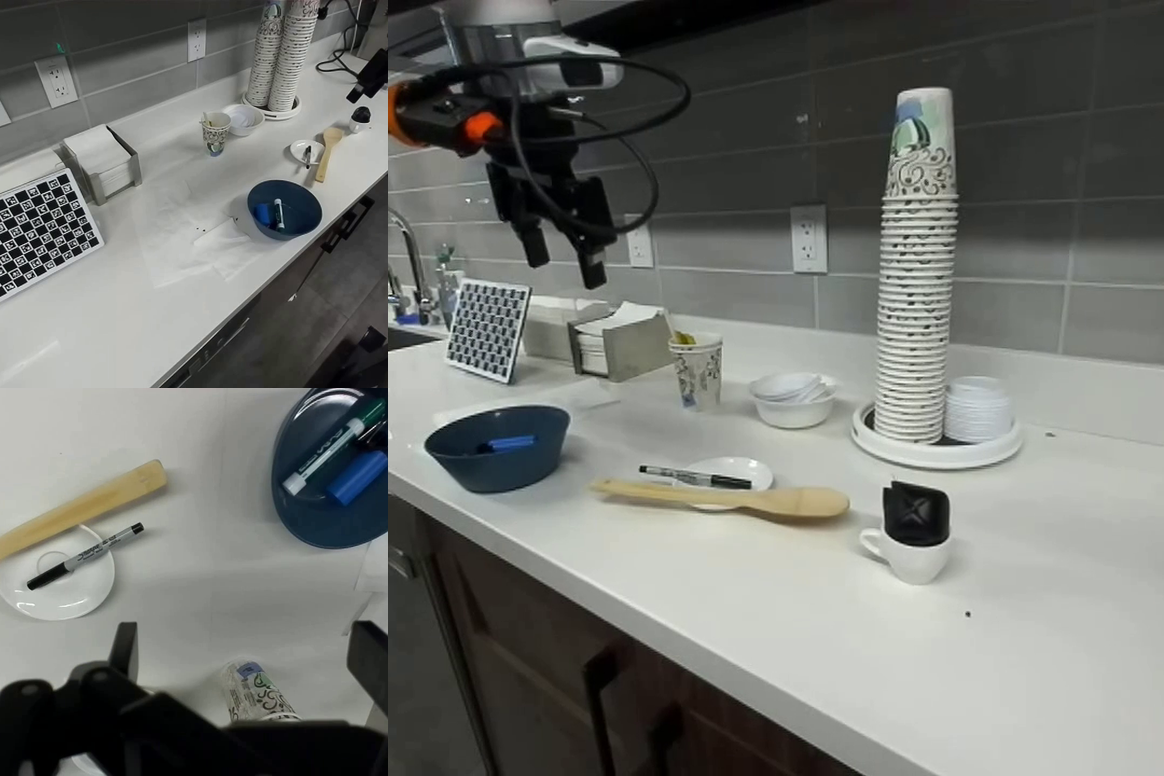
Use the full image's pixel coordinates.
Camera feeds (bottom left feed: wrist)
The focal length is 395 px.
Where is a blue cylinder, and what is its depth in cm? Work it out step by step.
Position in the image: (358, 477)
Edge pixels: (348, 466), (367, 486)
Size in the image = sqrt((367 - 348)^2 + (486 - 466)^2) = 28 px
Physical size: about 2.9 cm
Distance from the camera = focal length * physical size / size in the image = 395 * 2.9 / 28 = 40.9 cm
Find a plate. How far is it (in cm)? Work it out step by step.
Position in the image: (88, 589)
Edge pixels: (8, 604), (112, 555)
Size in the image = sqrt((112 - 8)^2 + (604 - 555)^2) = 115 px
Physical size: about 12.1 cm
Distance from the camera = focal length * physical size / size in the image = 395 * 12.1 / 115 = 41.6 cm
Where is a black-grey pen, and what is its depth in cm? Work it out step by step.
Position in the image: (88, 555)
Edge pixels: (28, 587), (143, 527)
Size in the image = sqrt((143 - 28)^2 + (587 - 527)^2) = 130 px
Physical size: about 13.4 cm
Distance from the camera = focal length * physical size / size in the image = 395 * 13.4 / 130 = 40.7 cm
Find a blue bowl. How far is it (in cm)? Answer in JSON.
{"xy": [330, 530], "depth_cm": 41.3}
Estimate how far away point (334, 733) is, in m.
0.093
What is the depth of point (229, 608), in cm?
50.0
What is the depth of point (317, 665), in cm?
59.4
